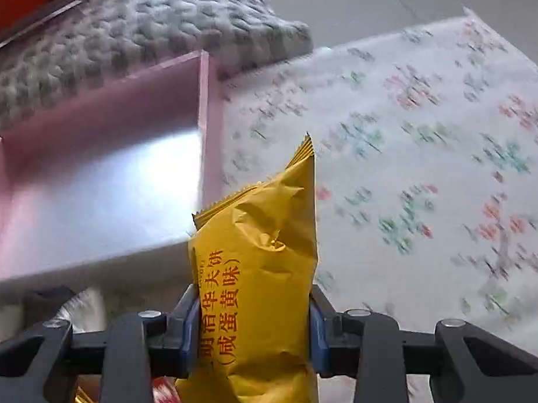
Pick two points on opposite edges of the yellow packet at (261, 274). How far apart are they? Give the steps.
Physical size ≈ 3.5 cm
Opposite edges: (193, 275), (313, 274)
Size in pixels = √((313 − 193)² + (275 − 274)²) = 120 px
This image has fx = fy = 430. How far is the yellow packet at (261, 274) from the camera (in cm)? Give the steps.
Distance from the camera = focal length × physical size ÷ size in pixels = 430 × 3.5 ÷ 120 = 12.5 cm
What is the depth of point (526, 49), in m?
0.79
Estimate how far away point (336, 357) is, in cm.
9.4
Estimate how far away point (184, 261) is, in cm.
25.7
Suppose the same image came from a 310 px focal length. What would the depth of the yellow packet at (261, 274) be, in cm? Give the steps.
Distance from the camera = focal length × physical size ÷ size in pixels = 310 × 3.5 ÷ 120 = 9.0 cm
